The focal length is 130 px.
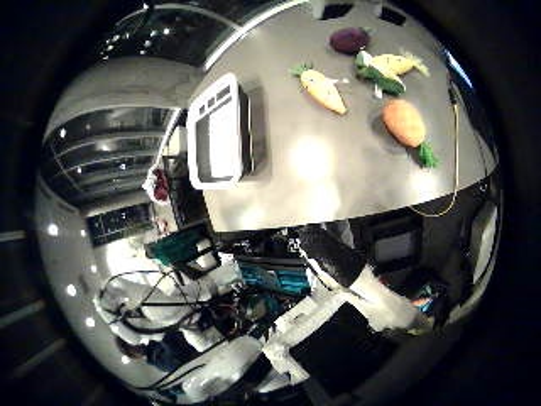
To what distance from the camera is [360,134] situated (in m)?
0.247

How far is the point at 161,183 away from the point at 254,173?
5.095ft

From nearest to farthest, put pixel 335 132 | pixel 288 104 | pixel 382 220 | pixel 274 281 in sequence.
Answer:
pixel 335 132
pixel 288 104
pixel 274 281
pixel 382 220

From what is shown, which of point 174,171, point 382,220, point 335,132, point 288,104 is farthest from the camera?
point 174,171

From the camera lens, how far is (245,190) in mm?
499

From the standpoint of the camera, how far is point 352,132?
0.258 meters

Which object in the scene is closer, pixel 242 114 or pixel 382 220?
pixel 242 114

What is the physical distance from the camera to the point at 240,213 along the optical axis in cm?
54.4

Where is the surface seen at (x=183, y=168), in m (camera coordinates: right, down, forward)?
(-1.801, -0.675, 2.332)

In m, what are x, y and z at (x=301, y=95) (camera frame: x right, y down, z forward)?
(0.098, -0.311, 0.303)

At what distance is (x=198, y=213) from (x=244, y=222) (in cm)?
203.6

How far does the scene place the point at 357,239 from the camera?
84.7cm

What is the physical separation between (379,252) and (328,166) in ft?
3.061

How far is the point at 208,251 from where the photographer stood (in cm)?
142.6

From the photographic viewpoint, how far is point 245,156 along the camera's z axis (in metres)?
0.378

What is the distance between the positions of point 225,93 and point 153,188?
161.4cm

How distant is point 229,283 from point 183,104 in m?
1.938

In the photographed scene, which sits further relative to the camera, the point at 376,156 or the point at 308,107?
the point at 308,107

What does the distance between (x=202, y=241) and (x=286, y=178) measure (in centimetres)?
217.1

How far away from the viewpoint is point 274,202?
1.417 ft

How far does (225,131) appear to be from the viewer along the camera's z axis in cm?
46.4

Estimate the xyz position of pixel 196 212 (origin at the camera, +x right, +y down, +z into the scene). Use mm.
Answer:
(-1361, 230, 2213)

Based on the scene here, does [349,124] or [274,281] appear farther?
[274,281]
